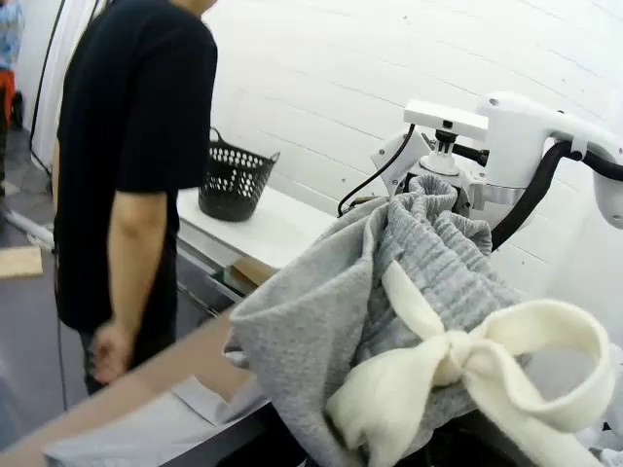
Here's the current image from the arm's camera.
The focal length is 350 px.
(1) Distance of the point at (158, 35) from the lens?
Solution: Looking through the camera, the point at (158, 35) is about 39.2 centimetres away.
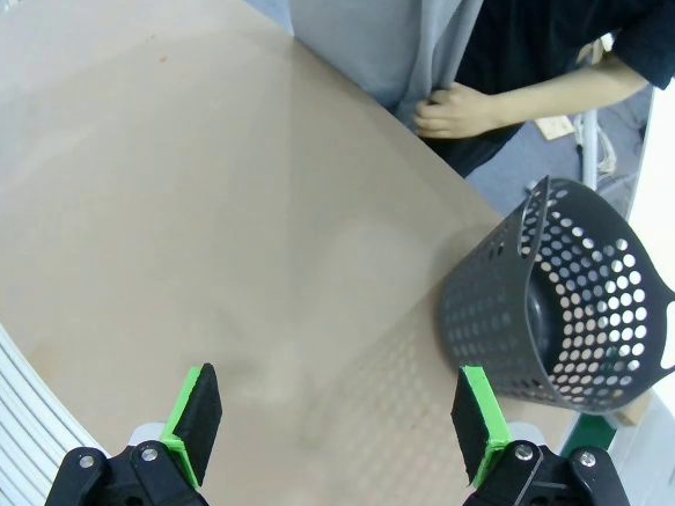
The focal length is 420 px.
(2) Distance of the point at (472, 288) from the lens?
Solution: Looking through the camera, the point at (472, 288) is about 41.9 centimetres away.
